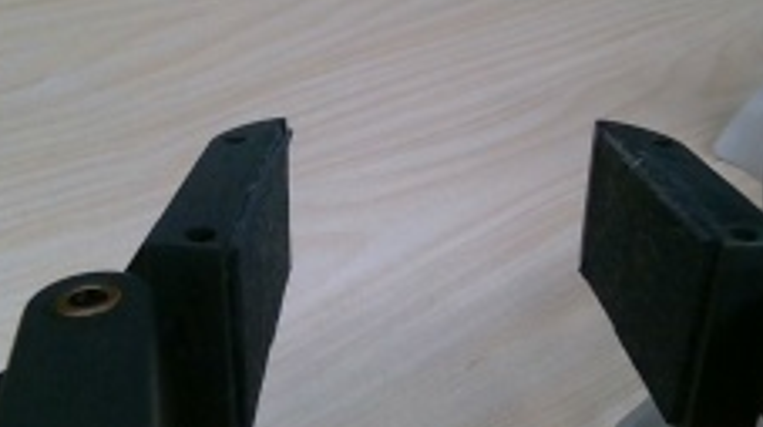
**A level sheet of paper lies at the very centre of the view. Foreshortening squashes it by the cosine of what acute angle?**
39 degrees

